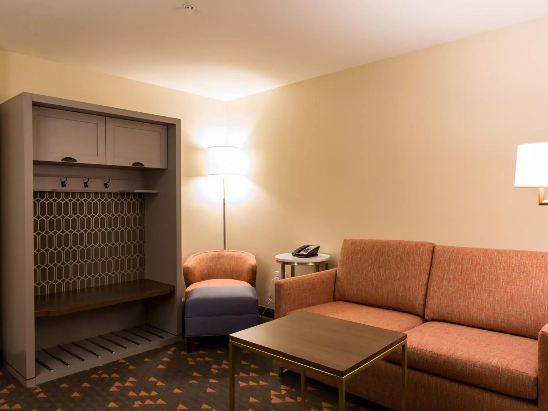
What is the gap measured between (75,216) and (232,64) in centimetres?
194

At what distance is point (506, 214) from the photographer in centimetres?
281

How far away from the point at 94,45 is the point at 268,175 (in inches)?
79.4

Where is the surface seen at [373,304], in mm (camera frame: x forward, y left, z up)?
(3134, -764, -760)

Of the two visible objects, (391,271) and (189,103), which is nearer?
(391,271)

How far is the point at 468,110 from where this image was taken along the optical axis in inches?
118

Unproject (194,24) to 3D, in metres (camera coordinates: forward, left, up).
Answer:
(2.82, 0.54, 1.23)

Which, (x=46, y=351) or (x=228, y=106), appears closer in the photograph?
(x=46, y=351)

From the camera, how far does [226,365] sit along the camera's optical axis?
10.6 feet

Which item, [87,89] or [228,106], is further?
[228,106]

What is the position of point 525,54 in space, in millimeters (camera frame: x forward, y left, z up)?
(2715, -1689, 1012)

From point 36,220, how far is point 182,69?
1.79 meters

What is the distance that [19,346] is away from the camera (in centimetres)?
302

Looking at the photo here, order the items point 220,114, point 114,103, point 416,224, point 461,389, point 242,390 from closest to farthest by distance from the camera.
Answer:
point 461,389
point 242,390
point 416,224
point 114,103
point 220,114

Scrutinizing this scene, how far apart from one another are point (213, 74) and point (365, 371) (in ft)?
9.46

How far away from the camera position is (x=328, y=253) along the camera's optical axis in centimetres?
389

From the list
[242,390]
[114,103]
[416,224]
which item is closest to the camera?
[242,390]

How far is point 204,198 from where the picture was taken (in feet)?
15.4

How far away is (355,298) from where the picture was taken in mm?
3232

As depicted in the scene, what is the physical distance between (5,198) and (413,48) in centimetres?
337

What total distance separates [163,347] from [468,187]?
9.35ft

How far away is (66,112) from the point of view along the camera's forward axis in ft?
10.8

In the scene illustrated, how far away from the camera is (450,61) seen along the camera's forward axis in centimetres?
308
